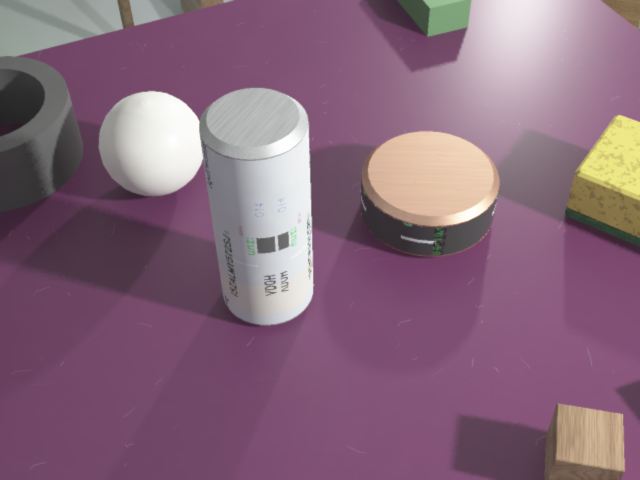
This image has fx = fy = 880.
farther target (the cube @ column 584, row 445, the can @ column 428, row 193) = the can
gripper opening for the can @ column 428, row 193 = 8.2 centimeters
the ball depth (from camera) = 53.0 centimeters
